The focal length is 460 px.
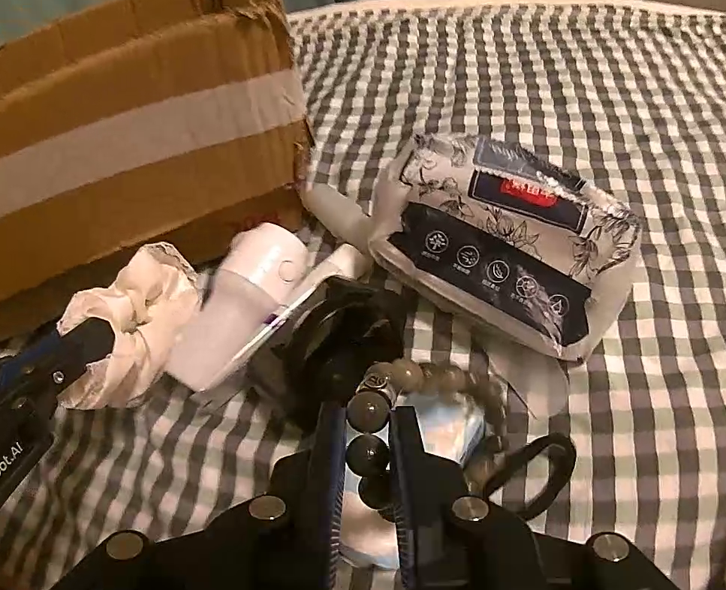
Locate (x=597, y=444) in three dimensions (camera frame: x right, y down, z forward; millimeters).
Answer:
(96, 61, 165)

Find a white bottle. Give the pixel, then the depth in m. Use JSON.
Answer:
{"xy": [254, 312], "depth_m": 0.228}

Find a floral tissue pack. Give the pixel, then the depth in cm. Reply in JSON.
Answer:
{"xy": [508, 245], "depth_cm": 19.5}

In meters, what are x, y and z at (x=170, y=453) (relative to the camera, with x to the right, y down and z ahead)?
(-0.098, 0.081, 0.213)

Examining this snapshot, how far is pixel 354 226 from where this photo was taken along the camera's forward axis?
10.13 inches

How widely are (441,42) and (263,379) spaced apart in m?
0.337

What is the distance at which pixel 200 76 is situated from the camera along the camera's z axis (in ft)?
0.621

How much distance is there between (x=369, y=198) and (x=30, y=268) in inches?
8.10

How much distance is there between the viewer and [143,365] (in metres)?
0.187

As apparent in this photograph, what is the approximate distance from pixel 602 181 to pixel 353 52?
27.1 cm

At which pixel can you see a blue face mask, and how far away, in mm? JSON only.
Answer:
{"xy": [453, 430], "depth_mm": 163}

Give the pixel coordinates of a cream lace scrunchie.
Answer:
[134, 312]

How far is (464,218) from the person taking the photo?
19.8cm

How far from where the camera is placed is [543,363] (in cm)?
19.5

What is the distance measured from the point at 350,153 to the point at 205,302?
152 millimetres

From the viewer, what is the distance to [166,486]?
20.3 cm

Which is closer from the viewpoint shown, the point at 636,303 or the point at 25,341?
the point at 636,303

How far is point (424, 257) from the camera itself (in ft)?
0.688

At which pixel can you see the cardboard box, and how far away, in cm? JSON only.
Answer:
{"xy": [81, 147], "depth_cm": 18.2}

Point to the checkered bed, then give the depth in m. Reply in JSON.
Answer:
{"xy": [703, 284], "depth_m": 0.191}

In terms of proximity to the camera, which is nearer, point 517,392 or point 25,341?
point 517,392

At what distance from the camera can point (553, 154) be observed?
265 millimetres

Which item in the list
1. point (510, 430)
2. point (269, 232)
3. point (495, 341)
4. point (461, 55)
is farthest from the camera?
point (461, 55)
